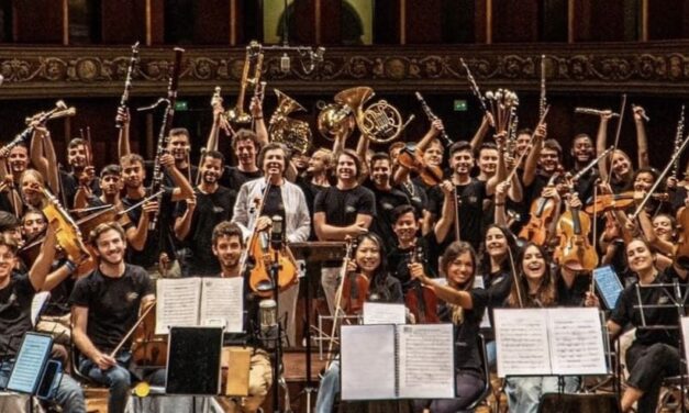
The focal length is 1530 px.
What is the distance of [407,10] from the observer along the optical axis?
59.2ft

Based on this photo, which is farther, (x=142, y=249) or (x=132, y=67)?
(x=132, y=67)

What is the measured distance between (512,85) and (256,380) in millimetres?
8768

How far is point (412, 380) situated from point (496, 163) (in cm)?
382

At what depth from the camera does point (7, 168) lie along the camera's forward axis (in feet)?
39.0

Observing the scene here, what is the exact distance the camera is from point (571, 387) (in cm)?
922

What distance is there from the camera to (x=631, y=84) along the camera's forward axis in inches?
660

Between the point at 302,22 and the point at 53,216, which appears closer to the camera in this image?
the point at 53,216

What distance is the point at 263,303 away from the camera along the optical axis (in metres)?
9.38

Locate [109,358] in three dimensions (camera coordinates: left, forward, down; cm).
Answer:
(140, 908, 90)

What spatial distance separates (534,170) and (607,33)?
5.65 meters

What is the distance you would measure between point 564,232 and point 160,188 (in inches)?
119

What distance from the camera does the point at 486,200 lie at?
11.8m

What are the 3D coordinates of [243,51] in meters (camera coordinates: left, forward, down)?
(1.15, 17.38, -1.77)

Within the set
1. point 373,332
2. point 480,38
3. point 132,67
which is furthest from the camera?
point 480,38

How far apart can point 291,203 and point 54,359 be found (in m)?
2.47

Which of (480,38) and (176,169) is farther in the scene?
(480,38)

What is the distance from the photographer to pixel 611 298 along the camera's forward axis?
32.7 feet

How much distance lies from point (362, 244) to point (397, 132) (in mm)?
4197

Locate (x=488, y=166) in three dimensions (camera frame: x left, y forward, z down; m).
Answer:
(-1.13, 12.02, -0.32)

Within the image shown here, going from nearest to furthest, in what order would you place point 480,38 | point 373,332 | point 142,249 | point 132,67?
point 373,332 → point 142,249 → point 132,67 → point 480,38

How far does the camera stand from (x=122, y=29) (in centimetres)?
1750

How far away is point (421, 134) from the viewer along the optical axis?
18094 millimetres
